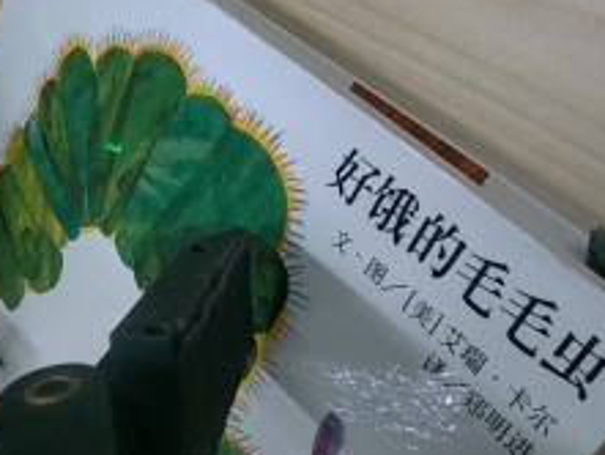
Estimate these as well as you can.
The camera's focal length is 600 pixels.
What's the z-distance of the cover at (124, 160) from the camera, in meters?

0.13 m.

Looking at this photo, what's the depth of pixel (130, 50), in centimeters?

It's roughly 13 cm from the lens.

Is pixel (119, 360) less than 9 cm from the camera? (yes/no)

yes

